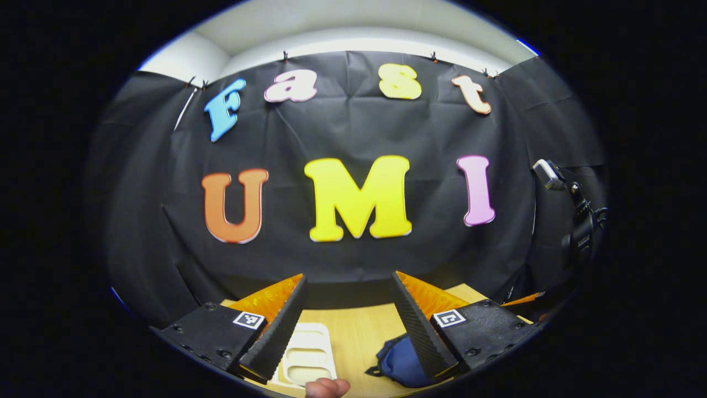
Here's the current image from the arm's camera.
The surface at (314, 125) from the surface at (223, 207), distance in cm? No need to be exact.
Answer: 49
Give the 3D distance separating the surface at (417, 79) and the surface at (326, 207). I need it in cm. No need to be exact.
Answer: 77
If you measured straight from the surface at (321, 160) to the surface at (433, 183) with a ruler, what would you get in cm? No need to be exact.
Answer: 39
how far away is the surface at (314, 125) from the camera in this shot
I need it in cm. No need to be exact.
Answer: 58
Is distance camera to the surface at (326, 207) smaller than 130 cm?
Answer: yep
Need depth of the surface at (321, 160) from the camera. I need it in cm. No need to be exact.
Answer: 57
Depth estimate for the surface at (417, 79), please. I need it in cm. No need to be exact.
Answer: 58
